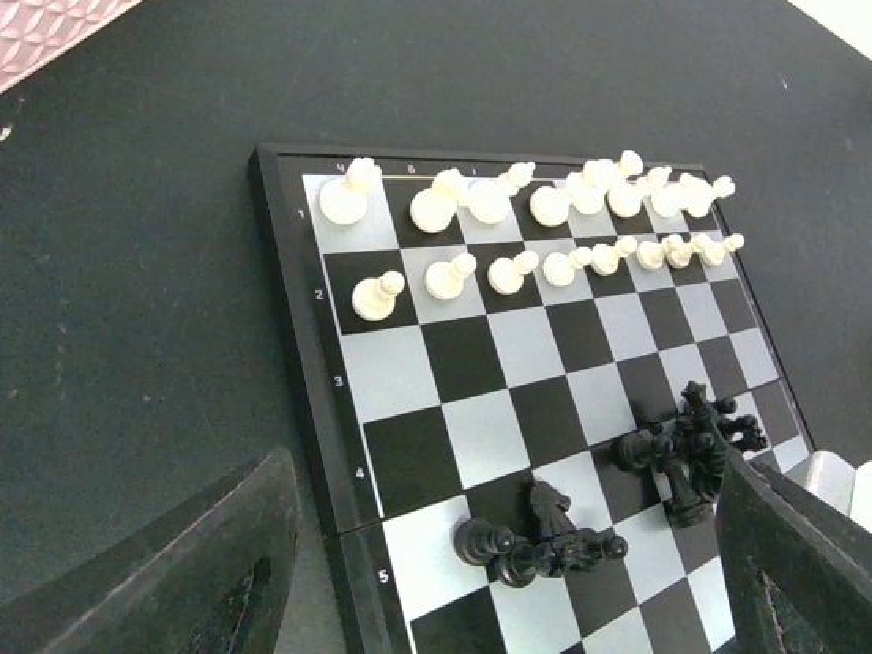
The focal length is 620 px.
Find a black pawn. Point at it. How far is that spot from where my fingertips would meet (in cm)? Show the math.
Where the fingertips would meet: at (511, 493), depth ≈ 9.6 cm
Black pawn: at (478, 539), depth ≈ 20.9 cm
Forward = object depth - fingertip depth = 20.9 - 9.6 = 11.3 cm
Right of the fingertips ≈ -1.0 cm
Down from the fingertips ≈ 5.5 cm
Straight-line distance = sqrt(forward^2 + right^2 + down^2) = sqrt(11.3^2 + (-1.0)^2 + 5.5^2) = 12.6 cm
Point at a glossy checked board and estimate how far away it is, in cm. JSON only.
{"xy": [432, 408], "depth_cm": 22.7}
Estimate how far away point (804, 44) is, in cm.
63.6
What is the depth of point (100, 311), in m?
0.193
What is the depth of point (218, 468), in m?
0.195
